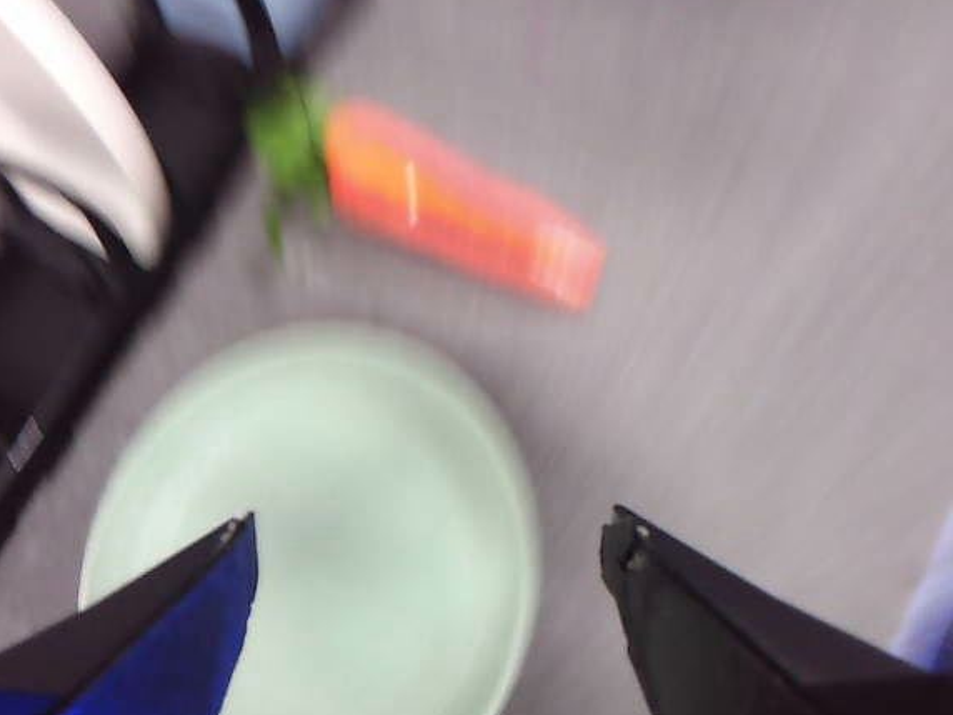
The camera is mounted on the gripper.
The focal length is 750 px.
EE-frame delta to the carrot seen at (462,207): 1.3 cm right / 2.6 cm up / 23.1 cm forward
horizontal and vertical TCP correction for the green plate seen at (310,545): 5.5 cm left / 11.6 cm down
depth reading for the green plate seen at (310,545): 33.9 cm
sideways move to the plate rack seen at (37,330): 21.4 cm left
